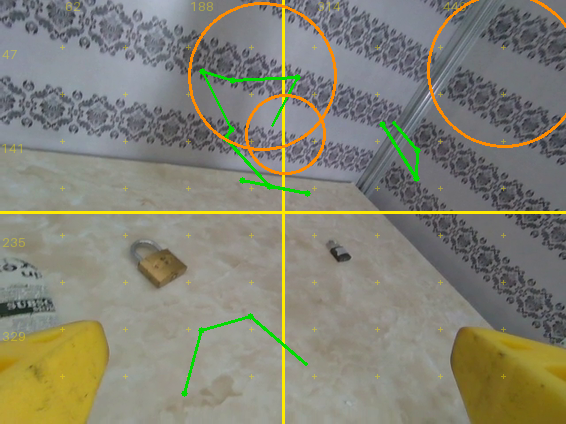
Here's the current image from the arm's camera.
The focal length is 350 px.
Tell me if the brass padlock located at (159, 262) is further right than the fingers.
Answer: No
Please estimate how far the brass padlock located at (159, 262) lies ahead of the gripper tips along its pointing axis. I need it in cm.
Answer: 29.5 centimeters
